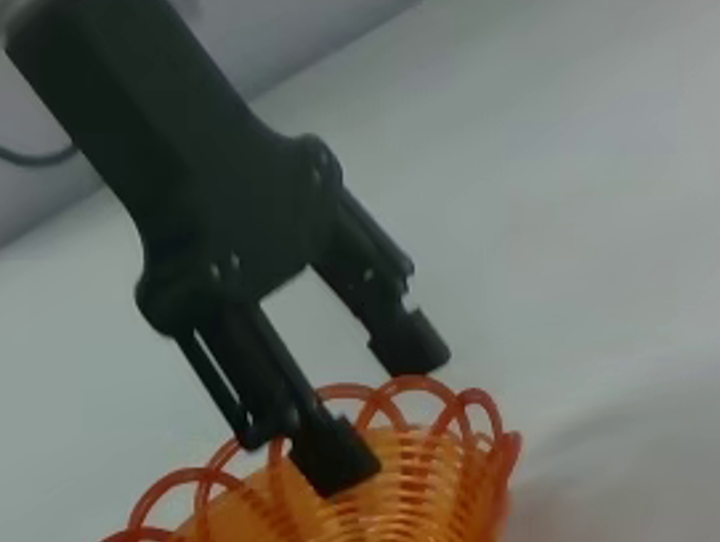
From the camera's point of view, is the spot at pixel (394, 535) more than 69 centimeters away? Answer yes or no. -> No
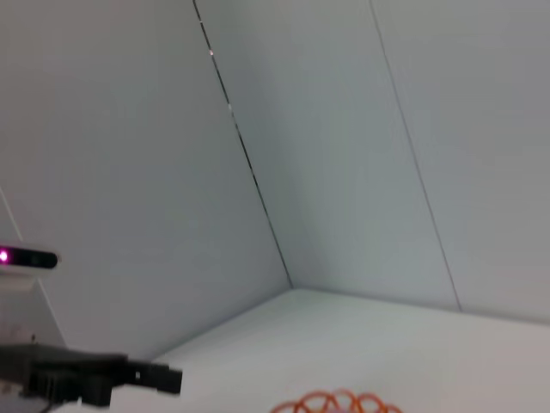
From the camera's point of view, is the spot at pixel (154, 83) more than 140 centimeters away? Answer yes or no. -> No
